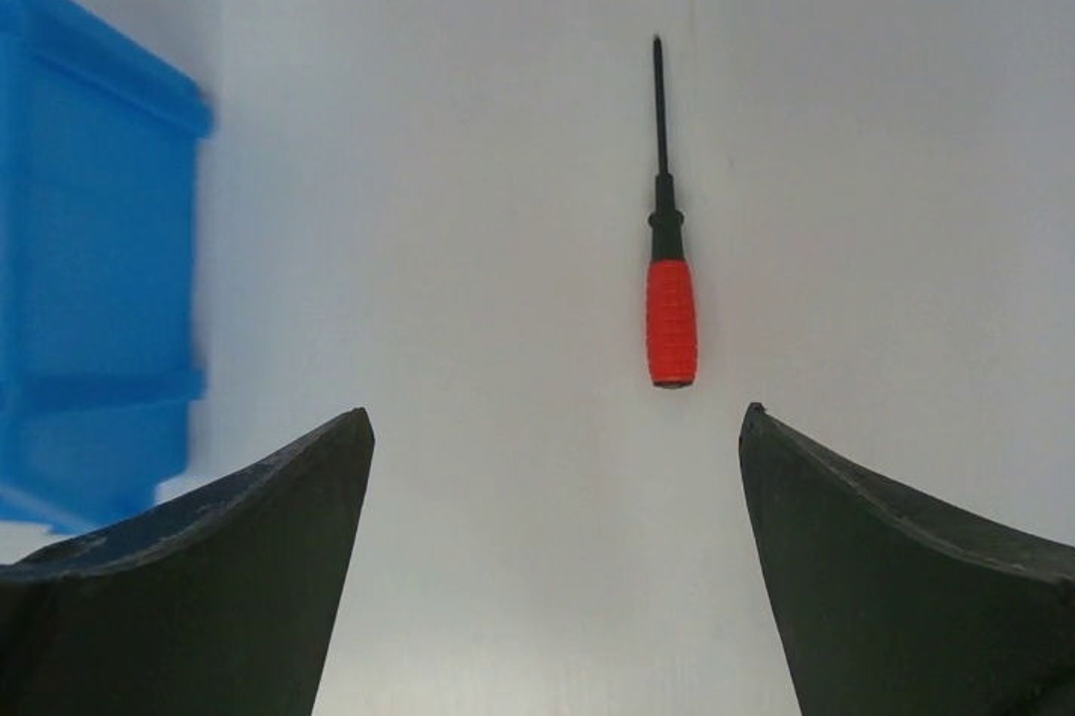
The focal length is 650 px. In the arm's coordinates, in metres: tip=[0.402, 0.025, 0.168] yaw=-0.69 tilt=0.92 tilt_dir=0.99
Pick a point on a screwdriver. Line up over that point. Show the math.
Screwdriver: pixel (673, 309)
Where the gripper would land: (602, 397)
Gap right in the picture ≈ 0.034 m
Gap up in the picture ≈ 0.039 m
Picture right, in the arm's axes = (cos(yaw), sin(yaw)) = (cos(-0.69), sin(-0.69)) = (0.771, -0.637)
Picture up, in the arm's axes = (-sin(yaw), cos(yaw)) = (0.637, 0.771)
Move = gap right · picture right + gap up · picture up = 0.034 · (0.771, -0.637) + 0.039 · (0.637, 0.771) = (0.051, 0.008) m
New position = tip + move = (0.402, 0.025) + (0.051, 0.008) = (0.453, 0.033) m
Distance to move = √(0.051² + 0.008²) = 0.052 m
Lined up before the move (within 0.02 m)? 0.052 ≥ 0.02, so no
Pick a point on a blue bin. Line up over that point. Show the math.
Blue bin: pixel (64, 121)
Where the gripper would land: (602, 397)
Gap right in the picture ≈ -0.205 m
Gap up in the picture ≈ 0.111 m
Picture right, in the arm's axes = (cos(yaw), sin(yaw)) = (cos(-0.69), sin(-0.69)) = (0.771, -0.637)
Picture up, in the arm's axes = (-sin(yaw), cos(yaw)) = (0.637, 0.771)
Move = gap right · picture right + gap up · picture up = -0.205 · (0.771, -0.637) + 0.111 · (0.637, 0.771) = (-0.087, 0.216) m
New position = tip + move = (0.402, 0.025) + (-0.087, 0.216) = (0.315, 0.241) m
Distance to move = √((-0.087)² + 0.216²) = 0.233 m
Lined up before the move (within 0.02 m)? 0.233 ≥ 0.02, so no
